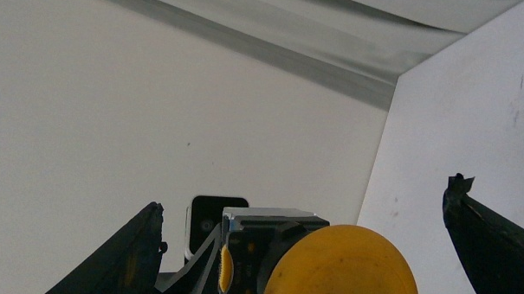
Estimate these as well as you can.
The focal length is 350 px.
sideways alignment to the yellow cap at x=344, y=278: 0.9 cm to the right.
